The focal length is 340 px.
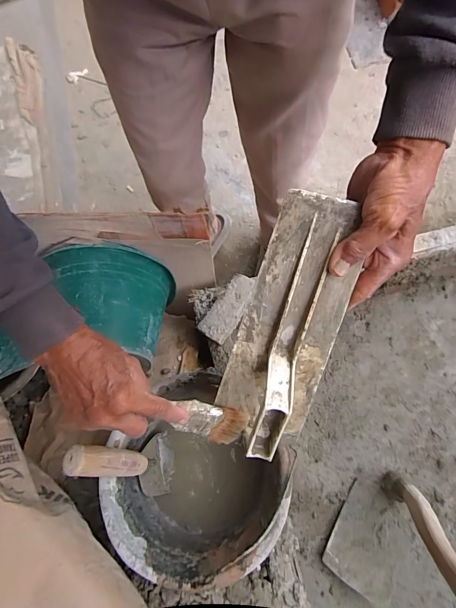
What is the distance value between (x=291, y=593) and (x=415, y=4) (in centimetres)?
75.6

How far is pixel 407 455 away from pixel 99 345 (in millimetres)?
892

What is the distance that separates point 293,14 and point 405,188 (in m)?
0.226

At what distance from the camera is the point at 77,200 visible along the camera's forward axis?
44.90 inches

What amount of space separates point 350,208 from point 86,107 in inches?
51.01

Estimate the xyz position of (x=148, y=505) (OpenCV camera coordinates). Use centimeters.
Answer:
(-12.2, 30.8, 51.2)

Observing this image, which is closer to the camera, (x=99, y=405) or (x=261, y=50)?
(x=99, y=405)

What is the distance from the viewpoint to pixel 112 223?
0.533 meters

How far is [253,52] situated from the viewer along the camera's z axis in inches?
16.53

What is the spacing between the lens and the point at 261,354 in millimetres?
369

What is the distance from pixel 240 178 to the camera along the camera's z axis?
44.06 inches

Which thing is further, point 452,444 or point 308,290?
point 452,444

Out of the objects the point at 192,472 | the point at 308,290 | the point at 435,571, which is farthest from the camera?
the point at 435,571

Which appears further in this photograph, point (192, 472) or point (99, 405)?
point (192, 472)

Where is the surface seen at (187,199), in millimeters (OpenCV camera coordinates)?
(-80, -208, 668)

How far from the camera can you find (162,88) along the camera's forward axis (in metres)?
0.443

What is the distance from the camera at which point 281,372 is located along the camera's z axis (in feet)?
1.152

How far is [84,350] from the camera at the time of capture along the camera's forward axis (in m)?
0.312

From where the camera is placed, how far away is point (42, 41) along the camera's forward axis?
1101 mm

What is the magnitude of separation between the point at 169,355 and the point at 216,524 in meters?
0.311

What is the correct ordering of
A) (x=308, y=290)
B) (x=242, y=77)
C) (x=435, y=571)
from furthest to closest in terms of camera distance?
1. (x=435, y=571)
2. (x=242, y=77)
3. (x=308, y=290)

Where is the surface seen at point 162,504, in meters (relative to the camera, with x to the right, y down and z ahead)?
(-0.102, 0.316, 0.527)

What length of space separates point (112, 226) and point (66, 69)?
118.8 centimetres
